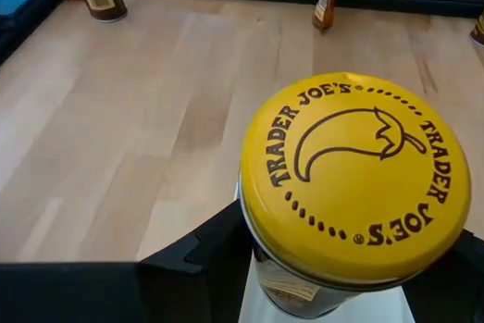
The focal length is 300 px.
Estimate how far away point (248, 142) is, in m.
0.062
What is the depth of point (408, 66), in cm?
40.1
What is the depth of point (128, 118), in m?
0.326
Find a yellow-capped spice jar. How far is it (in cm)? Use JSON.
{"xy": [354, 187], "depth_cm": 5.7}
